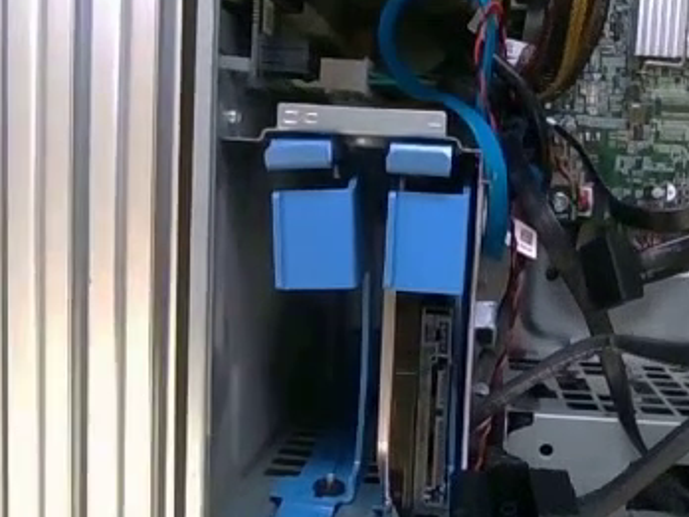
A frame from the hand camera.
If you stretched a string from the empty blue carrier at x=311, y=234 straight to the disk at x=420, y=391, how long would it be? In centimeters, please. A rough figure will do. 5 cm.
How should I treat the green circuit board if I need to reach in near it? Discharge any static first and avoid touching its components, holding it only by the edges if you must.
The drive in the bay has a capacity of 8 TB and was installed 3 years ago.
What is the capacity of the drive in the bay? 8 TB
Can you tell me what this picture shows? It shows the inside of a computer, with two blue drive carriers side by side in a metal bay, a drive in the right one, and cables and a green circuit board on the right.
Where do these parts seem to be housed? They are inside an open metal computer case.
